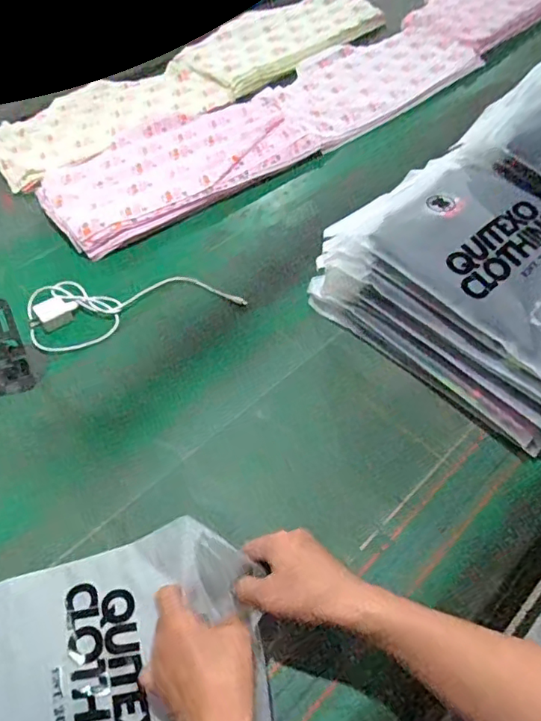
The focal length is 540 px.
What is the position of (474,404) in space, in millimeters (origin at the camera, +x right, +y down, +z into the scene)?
(243, 52, 644)

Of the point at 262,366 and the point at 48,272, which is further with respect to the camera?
the point at 48,272

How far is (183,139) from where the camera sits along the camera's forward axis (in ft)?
3.35

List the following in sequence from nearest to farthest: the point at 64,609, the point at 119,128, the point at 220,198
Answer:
the point at 64,609 < the point at 220,198 < the point at 119,128

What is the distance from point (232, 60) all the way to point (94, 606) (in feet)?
3.73

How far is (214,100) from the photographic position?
45.40 inches

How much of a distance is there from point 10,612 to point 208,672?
0.25 m

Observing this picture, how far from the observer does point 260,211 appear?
3.097ft

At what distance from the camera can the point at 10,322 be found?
27.14 inches

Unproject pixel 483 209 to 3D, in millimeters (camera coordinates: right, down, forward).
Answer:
(268, -190, 678)

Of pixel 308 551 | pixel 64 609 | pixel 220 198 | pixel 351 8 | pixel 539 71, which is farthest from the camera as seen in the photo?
pixel 351 8

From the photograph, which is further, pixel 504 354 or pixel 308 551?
pixel 504 354

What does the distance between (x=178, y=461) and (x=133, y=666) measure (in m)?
0.21

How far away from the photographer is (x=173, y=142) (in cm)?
102.0

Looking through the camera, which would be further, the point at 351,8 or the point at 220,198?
the point at 351,8

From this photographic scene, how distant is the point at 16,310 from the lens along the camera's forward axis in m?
0.82

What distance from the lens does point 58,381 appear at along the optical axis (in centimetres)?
72.3

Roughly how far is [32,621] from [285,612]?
265 millimetres

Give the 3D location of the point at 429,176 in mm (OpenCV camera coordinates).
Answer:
(218, -252, 740)

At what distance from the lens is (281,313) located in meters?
0.79

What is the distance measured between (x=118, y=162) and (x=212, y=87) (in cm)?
33.3

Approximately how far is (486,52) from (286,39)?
0.47 metres

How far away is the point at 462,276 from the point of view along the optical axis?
62.2 centimetres
